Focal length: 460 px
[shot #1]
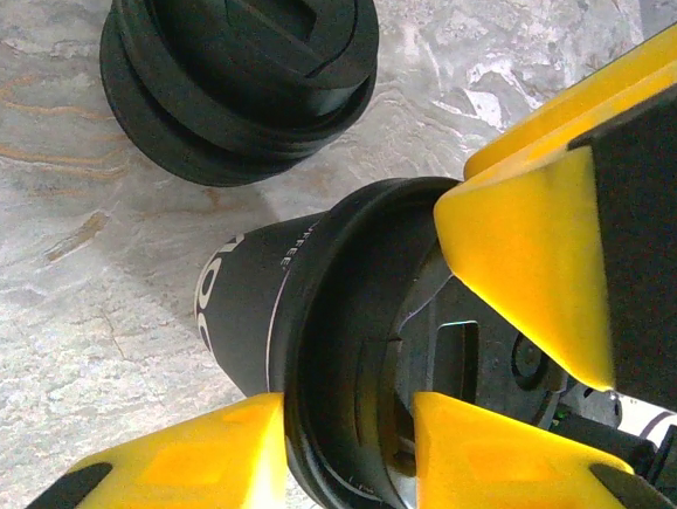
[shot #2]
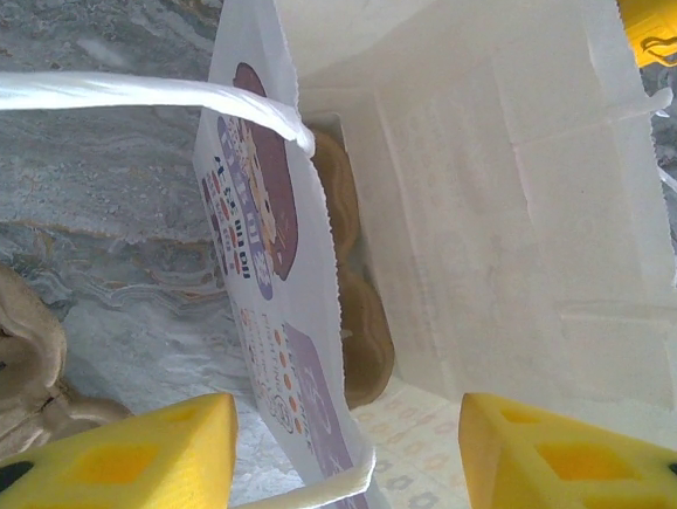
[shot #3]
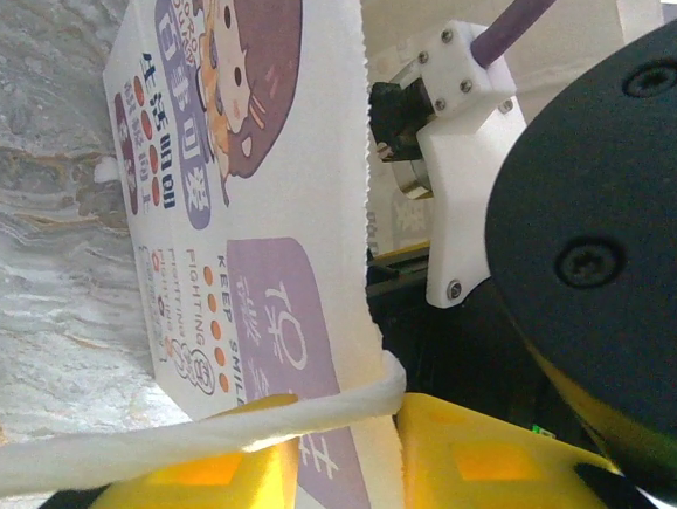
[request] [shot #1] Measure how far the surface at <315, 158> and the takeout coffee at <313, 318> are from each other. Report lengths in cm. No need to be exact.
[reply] The takeout coffee at <313, 318> lies at a distance from the surface at <315, 158> of about 14 cm.
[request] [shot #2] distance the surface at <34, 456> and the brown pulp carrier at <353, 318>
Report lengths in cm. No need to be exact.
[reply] The surface at <34, 456> and the brown pulp carrier at <353, 318> sit about 31 cm from each other.
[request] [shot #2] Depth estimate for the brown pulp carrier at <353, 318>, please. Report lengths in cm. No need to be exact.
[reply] The camera sees the brown pulp carrier at <353, 318> at a depth of 37 cm.
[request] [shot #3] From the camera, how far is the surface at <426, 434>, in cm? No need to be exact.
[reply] From the lens, the surface at <426, 434> is about 7 cm away.
